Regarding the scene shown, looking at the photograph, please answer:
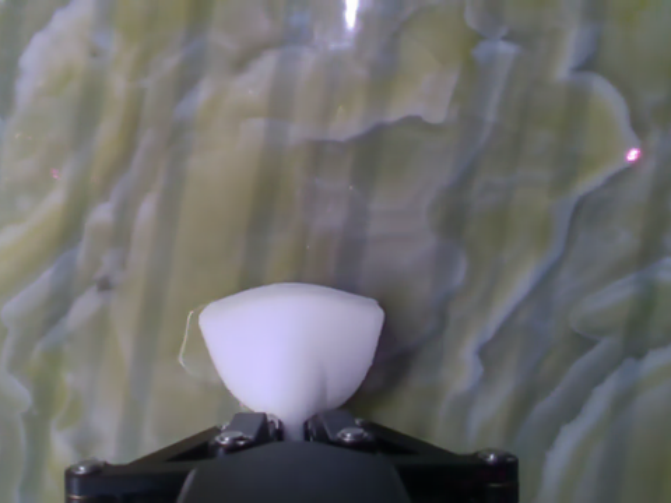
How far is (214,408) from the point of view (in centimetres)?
26.8

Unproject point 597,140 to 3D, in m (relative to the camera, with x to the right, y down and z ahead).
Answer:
(0.107, -0.045, 0.264)

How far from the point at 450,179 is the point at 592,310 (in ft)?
0.258

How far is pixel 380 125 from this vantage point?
264mm

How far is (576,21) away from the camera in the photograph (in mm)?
263

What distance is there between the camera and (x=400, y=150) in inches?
10.41

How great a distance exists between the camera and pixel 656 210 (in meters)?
0.265

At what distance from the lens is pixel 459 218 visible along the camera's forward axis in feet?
0.869

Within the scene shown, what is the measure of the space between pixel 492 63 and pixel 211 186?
0.127 meters

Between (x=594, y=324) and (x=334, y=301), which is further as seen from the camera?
(x=594, y=324)

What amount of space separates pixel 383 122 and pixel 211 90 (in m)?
0.074

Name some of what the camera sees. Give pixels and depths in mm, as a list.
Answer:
- tabletop (523,210): 265 mm
- sponge (292,347): 184 mm

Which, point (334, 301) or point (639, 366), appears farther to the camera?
point (639, 366)

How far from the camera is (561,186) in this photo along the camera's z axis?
10.41 inches

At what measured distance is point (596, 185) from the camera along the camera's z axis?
0.264 meters

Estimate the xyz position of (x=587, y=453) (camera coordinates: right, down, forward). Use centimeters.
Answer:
(10.3, 8.3, 26.7)

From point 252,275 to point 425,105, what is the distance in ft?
0.333

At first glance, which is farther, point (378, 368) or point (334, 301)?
point (378, 368)
